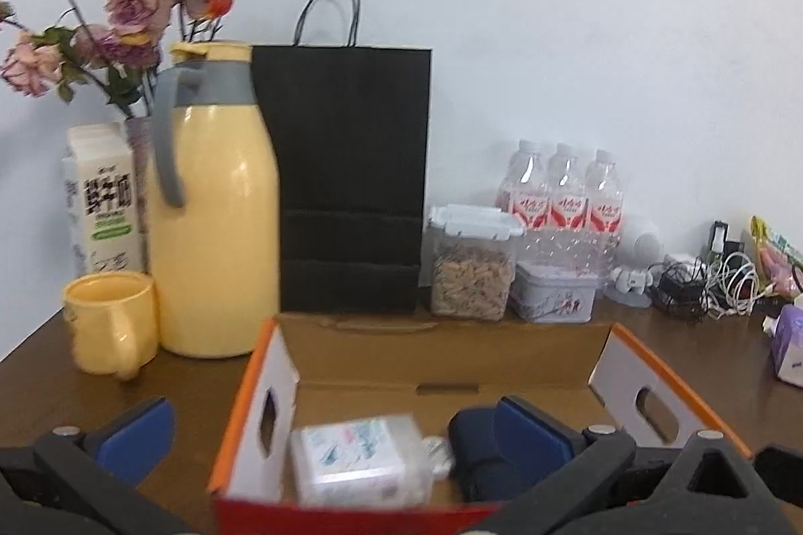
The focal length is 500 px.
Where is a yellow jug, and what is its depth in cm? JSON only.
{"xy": [212, 172], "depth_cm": 44.6}
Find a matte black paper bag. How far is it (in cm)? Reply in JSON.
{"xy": [343, 112], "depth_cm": 56.8}
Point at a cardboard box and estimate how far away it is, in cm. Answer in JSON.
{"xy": [325, 369], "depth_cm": 44.9}
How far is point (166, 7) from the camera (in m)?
0.455
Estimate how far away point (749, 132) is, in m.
0.648
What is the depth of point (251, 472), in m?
0.274
